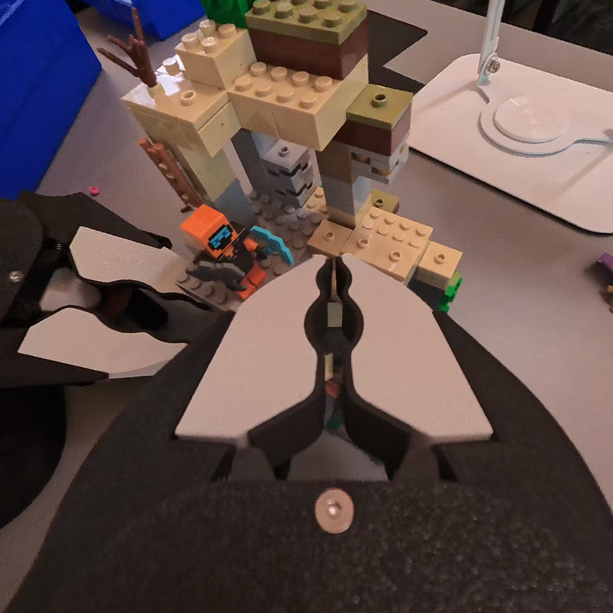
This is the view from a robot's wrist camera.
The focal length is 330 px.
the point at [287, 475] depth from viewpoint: 21 centimetres.
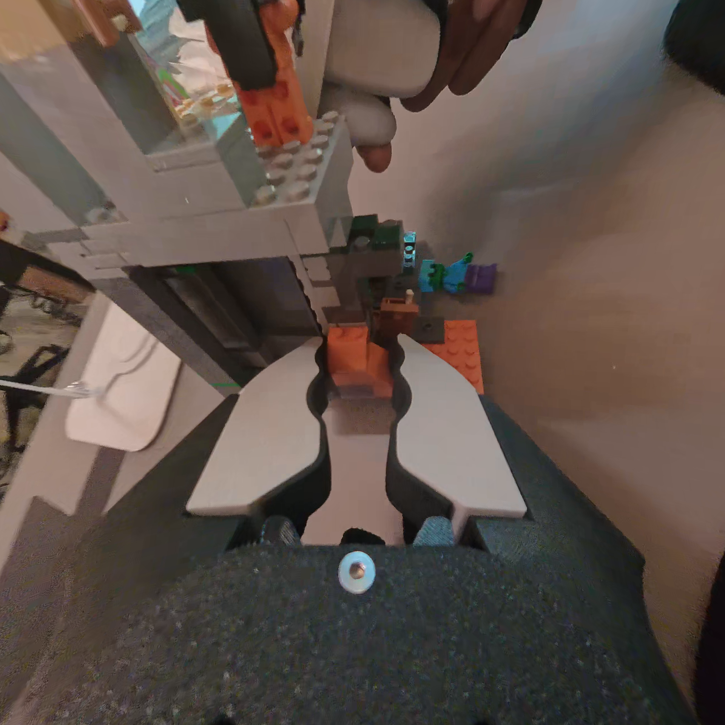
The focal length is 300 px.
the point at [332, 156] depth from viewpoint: 9 centimetres.
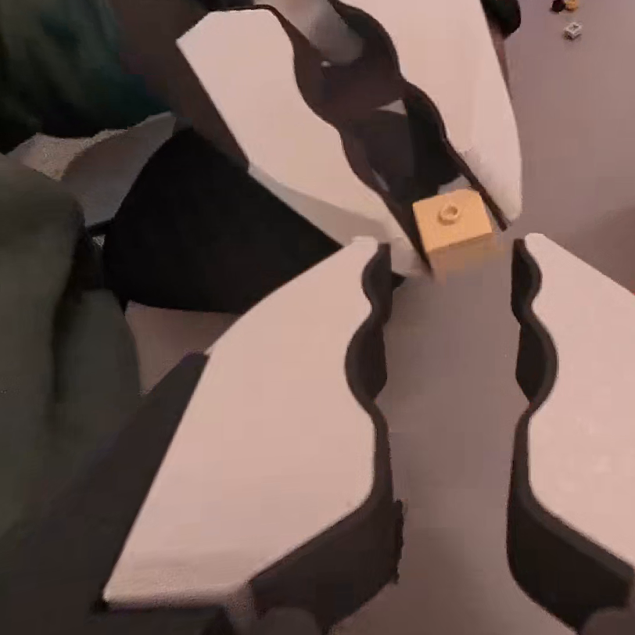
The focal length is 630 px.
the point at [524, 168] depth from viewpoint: 30 centimetres.
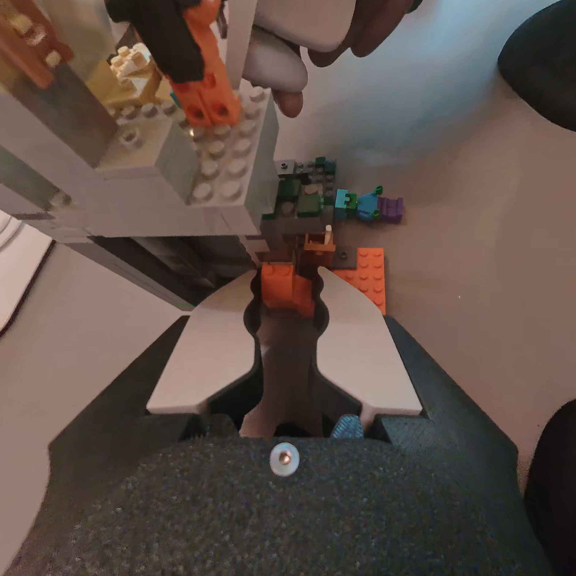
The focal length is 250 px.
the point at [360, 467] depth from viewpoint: 5 centimetres.
